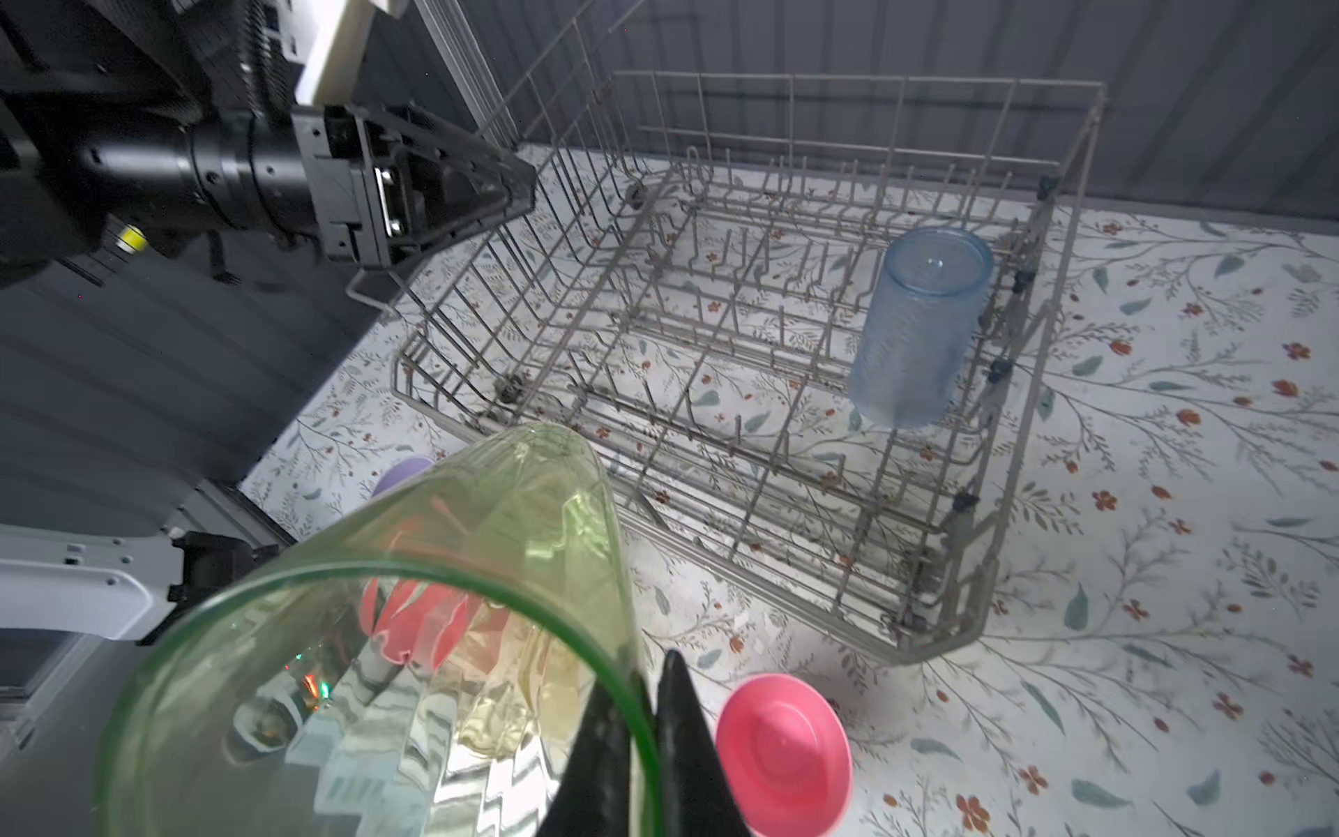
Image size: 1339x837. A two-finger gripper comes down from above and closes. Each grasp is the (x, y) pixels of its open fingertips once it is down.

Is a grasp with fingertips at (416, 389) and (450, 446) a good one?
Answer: No

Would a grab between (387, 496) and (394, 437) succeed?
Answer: No

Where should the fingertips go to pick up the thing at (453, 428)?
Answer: [[393, 423], [473, 407]]

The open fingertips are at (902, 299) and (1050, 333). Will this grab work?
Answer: No

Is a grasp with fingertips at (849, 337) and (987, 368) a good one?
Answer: No

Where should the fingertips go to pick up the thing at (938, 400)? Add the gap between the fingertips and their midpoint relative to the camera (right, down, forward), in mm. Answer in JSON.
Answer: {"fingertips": [[859, 292], [997, 322]], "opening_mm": 90, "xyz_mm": [202, -68, 338]}

